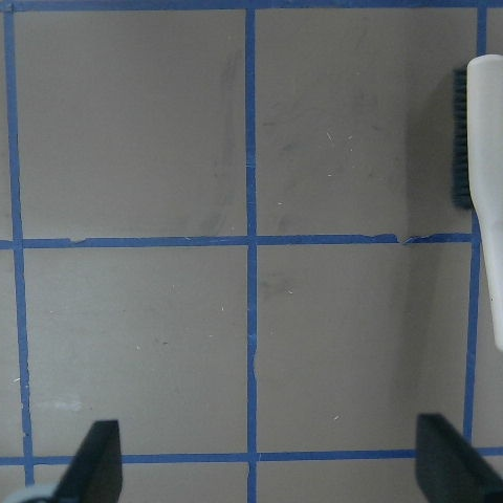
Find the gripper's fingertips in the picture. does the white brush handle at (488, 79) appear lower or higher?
The white brush handle at (488, 79) is higher in the picture.
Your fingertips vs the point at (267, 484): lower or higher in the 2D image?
In the 2D image, the fingertips appear higher than the point at (267, 484).
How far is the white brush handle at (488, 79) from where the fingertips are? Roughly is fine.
About 42 centimetres straight-line.
